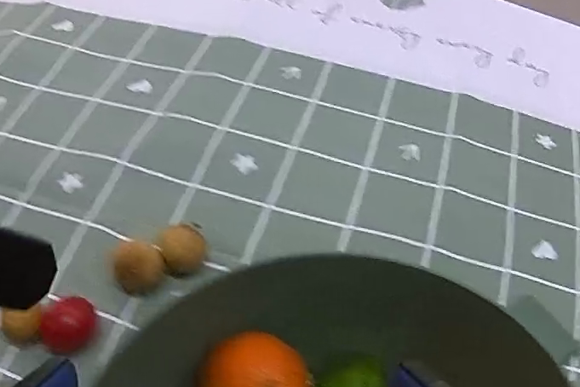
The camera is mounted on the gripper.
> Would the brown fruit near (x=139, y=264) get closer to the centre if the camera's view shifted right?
no
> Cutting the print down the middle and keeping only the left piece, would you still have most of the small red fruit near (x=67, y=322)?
yes
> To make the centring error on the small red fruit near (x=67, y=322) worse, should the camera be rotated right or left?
right
